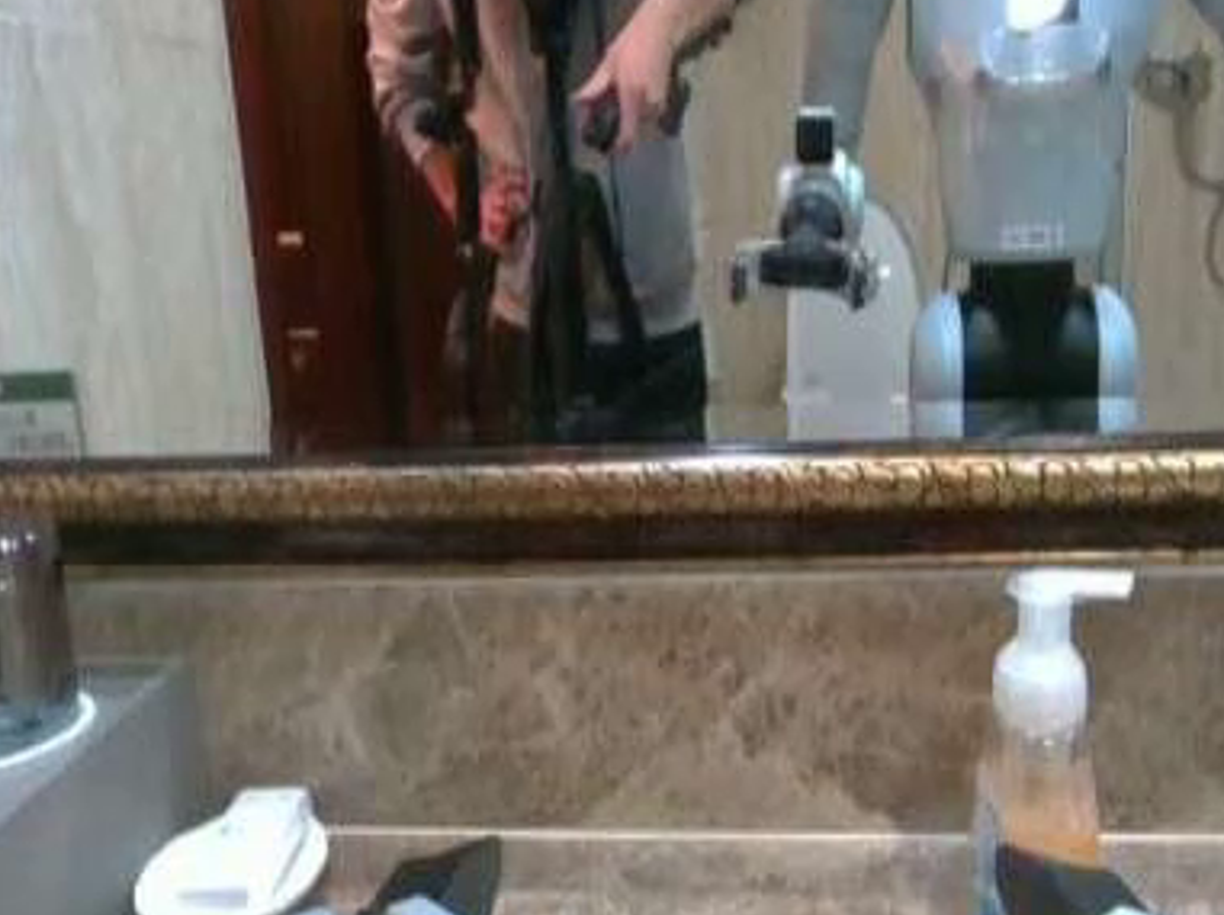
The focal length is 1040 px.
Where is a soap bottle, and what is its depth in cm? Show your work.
Pixel: (1039, 794)
Opposite edges: (981, 769), (1093, 782)
Span in the image = √((1093 − 981)² + (782 − 769)²) = 113 px
Physical span ≈ 4.3 cm
Distance from the camera = focal length × physical span / span in the image = 1040 × 4.3 / 113 = 39.6 cm
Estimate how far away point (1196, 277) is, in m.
2.10
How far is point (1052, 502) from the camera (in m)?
0.48
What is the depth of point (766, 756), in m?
0.52
